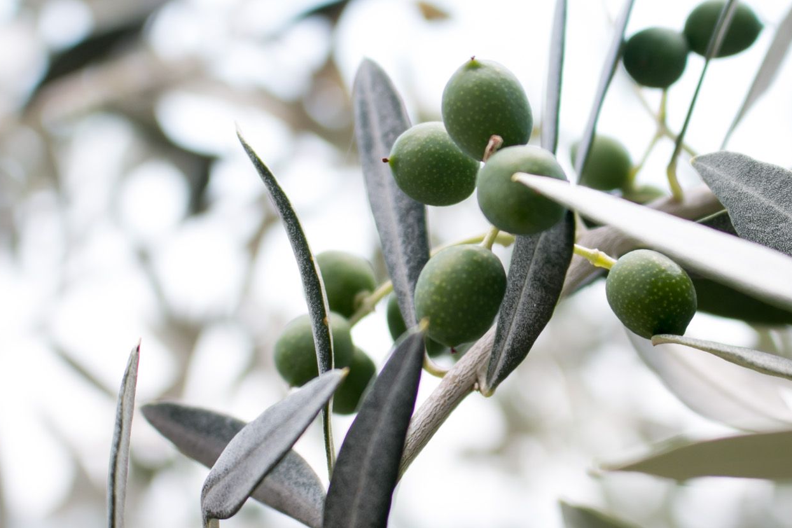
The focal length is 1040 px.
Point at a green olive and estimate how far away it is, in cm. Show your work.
Position in the image: (486, 108)
Endpoints: (458, 69), (513, 145)
Apparent size = sqrt((513 - 458)^2 + (145 - 69)^2) = 94 px
True size ≈ 1.3 cm
Depth = focal length * true size / apparent size = 1040 * 1.3 / 94 = 14.4 cm
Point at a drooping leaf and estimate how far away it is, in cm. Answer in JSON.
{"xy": [789, 279], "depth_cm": 10.3}
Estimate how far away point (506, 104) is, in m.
0.15
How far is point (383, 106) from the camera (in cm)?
17.7
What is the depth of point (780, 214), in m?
0.13
